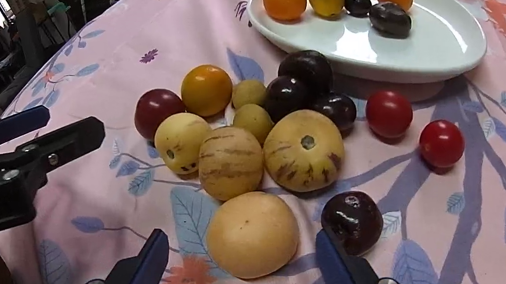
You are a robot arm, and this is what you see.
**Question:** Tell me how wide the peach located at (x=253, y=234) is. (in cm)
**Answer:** 4.5

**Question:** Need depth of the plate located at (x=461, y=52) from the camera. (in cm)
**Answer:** 18.0

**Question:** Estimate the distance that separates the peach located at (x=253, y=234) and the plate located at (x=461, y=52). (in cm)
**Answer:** 25.6

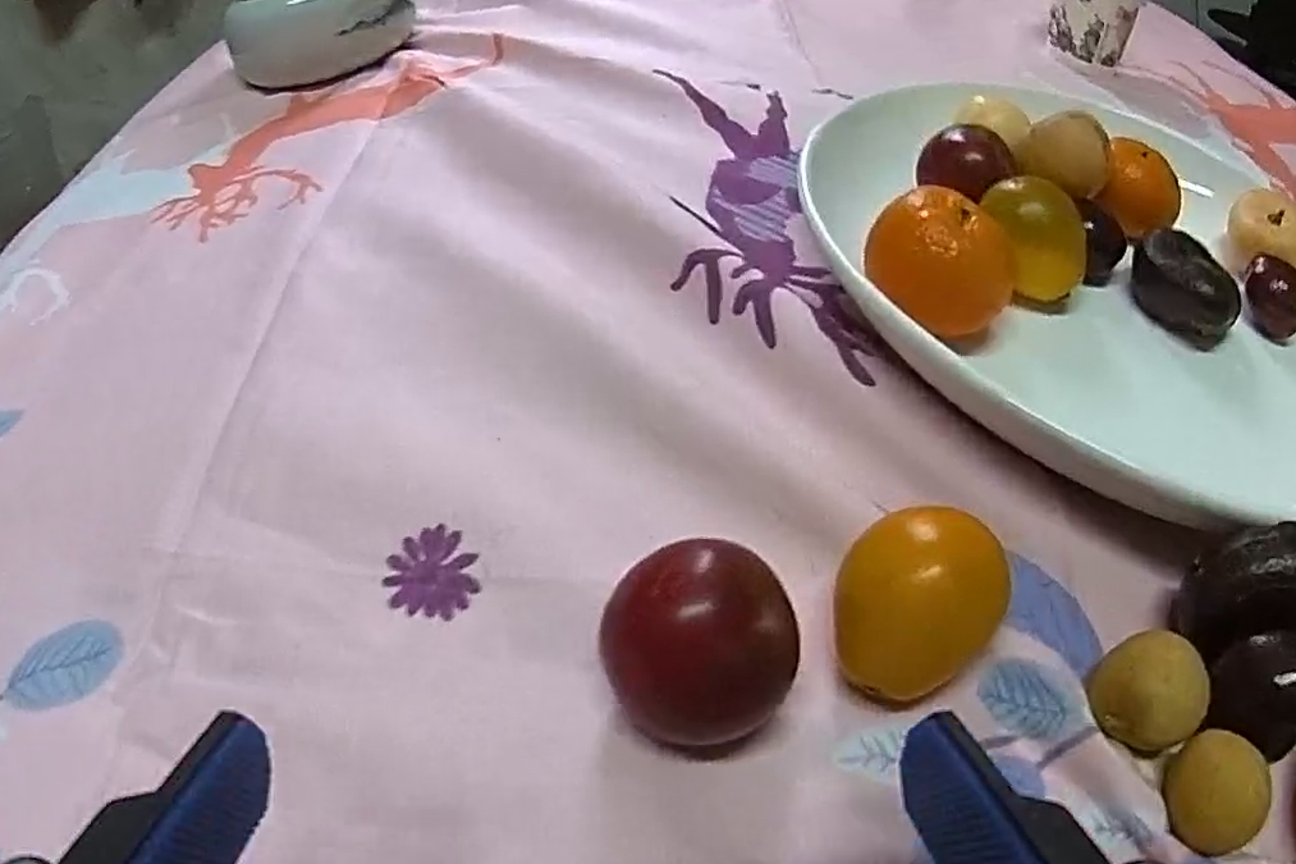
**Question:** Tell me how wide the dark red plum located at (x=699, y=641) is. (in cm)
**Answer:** 3.8

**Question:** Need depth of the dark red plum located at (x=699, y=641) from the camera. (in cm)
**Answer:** 14.1

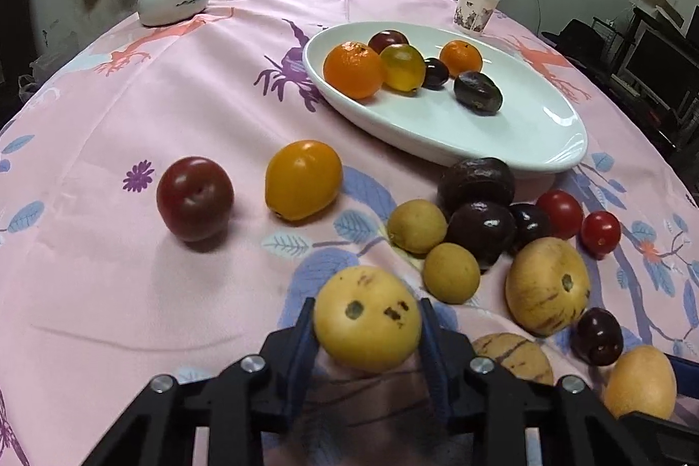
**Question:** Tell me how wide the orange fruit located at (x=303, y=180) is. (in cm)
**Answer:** 3.8

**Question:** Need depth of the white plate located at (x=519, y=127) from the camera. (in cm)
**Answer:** 24.7

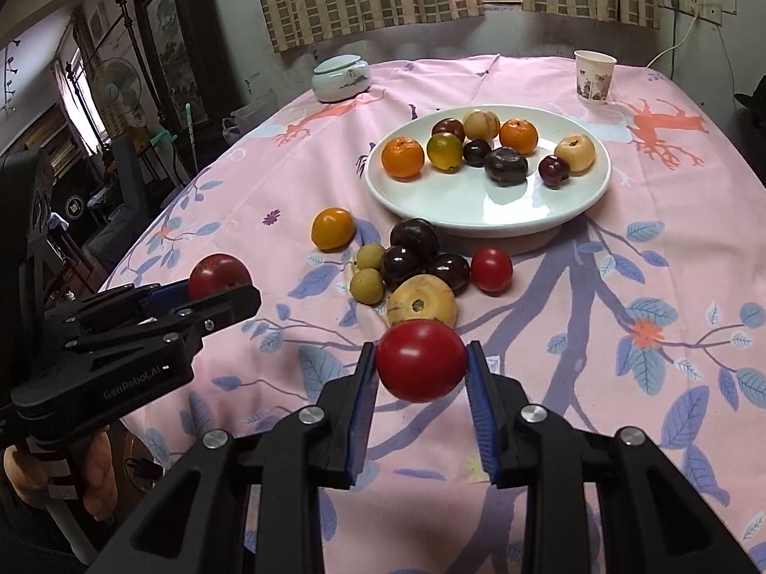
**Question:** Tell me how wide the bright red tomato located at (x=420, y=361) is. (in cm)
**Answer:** 3.2

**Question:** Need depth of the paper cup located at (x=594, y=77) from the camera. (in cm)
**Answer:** 41.4

